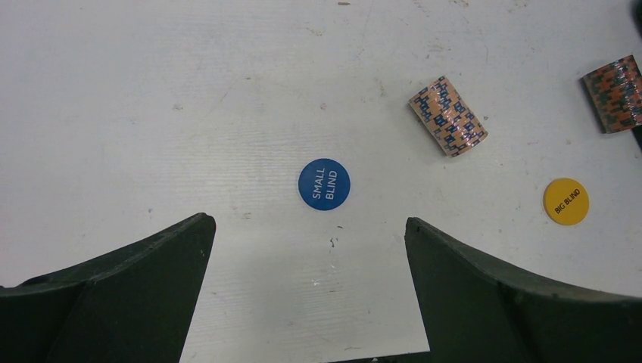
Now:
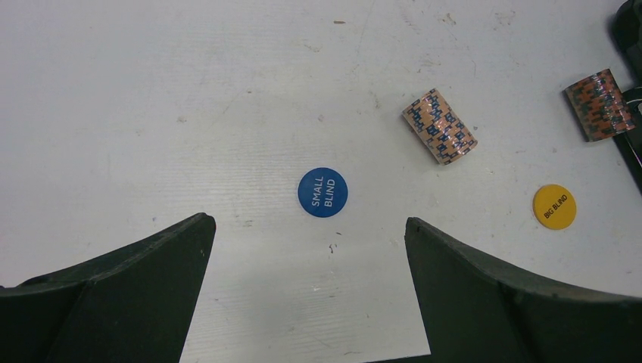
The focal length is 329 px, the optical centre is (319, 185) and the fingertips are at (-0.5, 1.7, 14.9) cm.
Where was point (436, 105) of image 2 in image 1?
[445, 94]
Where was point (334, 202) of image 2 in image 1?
[335, 194]
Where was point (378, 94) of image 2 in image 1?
[383, 81]
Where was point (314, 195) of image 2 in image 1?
[315, 187]
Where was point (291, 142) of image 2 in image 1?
[292, 131]
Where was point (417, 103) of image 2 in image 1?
[425, 92]
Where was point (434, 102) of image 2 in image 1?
[442, 90]
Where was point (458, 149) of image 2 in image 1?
[467, 140]
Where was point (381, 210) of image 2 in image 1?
[384, 203]
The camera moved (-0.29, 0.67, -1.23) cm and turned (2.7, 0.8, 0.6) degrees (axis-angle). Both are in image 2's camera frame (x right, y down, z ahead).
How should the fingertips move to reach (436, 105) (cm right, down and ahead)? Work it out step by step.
Match in image 1: (445, 94)
Lens distortion: small
Corrected for the turn = (445, 94) rotated by (-2.7, -0.8, -0.6) degrees = (437, 110)
Parallax in y = 110 - 105 = 5 px, too small to triangulate
Depth ≈ 30.6 cm
Right of the camera = (x - centre x) × depth / focal length = (436 - 319) × 30.6 / 329 = 10.9 cm
Down from the camera = (y - centre y) × depth / focal length = (105 - 185) × 30.6 / 329 = -7.4 cm
From the fingertips = (right, down, depth) - fingertips = (10.9, -7.4, 30.6) - (-0.5, 1.7, 14.9) = (11.4, -9.1, 15.7) cm
Between the fingers? no
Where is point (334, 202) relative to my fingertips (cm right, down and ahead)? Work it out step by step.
Match in image 1: (335, 194)
Lens distortion: small
Corrected for the turn = (335, 194) rotated by (-2.7, -0.8, -0.6) degrees = (331, 209)
Parallax in y = 209 - 202 = 7 px, too small to triangulate
Depth ≈ 32.3 cm
Right of the camera = (x - centre x) × depth / focal length = (334 - 319) × 32.3 / 329 = 1.5 cm
Down from the camera = (y - centre y) × depth / focal length = (202 - 185) × 32.3 / 329 = 1.7 cm
From the fingertips = (right, down, depth) - fingertips = (1.5, 1.7, 32.3) - (-0.5, 1.7, 14.9) = (2.0, 0.0, 17.4) cm
Between the fingers? no
